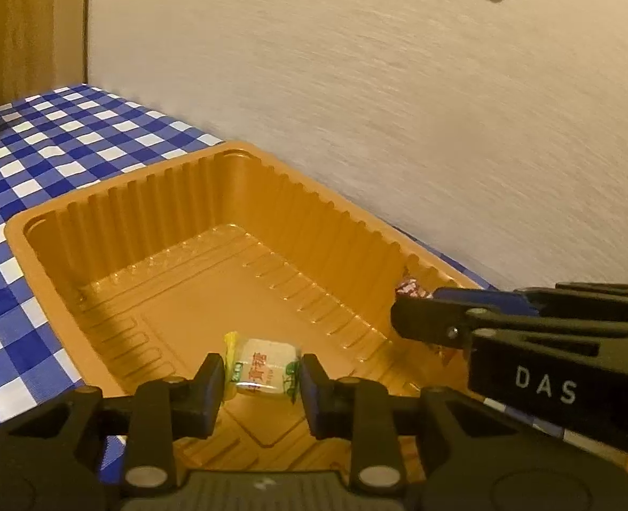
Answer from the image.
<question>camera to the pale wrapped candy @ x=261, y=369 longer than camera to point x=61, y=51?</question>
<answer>no</answer>
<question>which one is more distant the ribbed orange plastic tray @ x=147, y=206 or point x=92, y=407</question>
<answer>the ribbed orange plastic tray @ x=147, y=206</answer>
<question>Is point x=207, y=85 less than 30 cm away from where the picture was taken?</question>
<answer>no</answer>
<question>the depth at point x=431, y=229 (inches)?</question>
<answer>14.9 in</answer>
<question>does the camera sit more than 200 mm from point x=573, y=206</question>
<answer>yes</answer>
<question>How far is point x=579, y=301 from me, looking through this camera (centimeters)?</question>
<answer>14.0 cm</answer>
